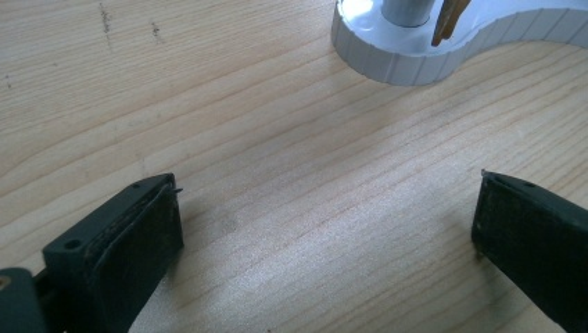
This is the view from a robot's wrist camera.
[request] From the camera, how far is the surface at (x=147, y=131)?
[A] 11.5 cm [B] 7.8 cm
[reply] A
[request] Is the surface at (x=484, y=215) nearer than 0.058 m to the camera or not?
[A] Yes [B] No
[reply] B
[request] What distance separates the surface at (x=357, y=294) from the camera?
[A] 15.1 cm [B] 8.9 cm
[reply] B
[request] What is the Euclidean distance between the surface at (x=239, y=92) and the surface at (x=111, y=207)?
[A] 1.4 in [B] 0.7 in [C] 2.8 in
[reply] C
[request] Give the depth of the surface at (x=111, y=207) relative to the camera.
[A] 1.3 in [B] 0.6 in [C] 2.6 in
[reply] C
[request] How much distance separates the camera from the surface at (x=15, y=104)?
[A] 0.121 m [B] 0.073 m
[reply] A
